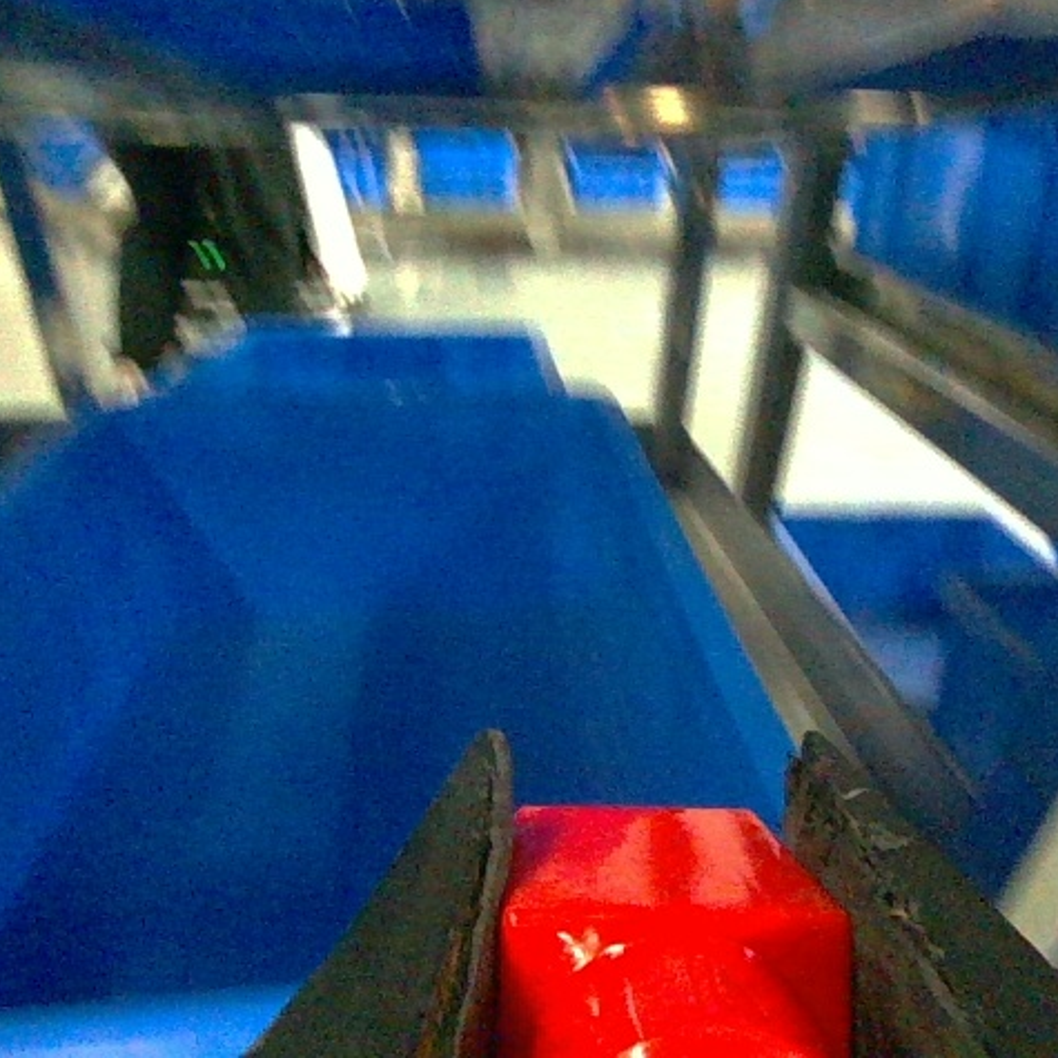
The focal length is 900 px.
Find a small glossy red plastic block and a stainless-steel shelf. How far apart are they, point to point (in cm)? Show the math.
Small glossy red plastic block: pixel (671, 949), depth ~ 7.2 cm
Stainless-steel shelf: pixel (805, 324), depth ~ 90.0 cm
Difference in the image plane ~ 34.8 cm
Depth difference = 90.0 - 7.2 = 82.8 cm
Straight-line distance = sqrt(difference in the image plane**2 + depth difference**2) = sqrt(34.8**2 + 82.8**2) = 89.8 cm
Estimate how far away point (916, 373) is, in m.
0.68
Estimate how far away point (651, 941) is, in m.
0.07
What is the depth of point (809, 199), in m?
0.88
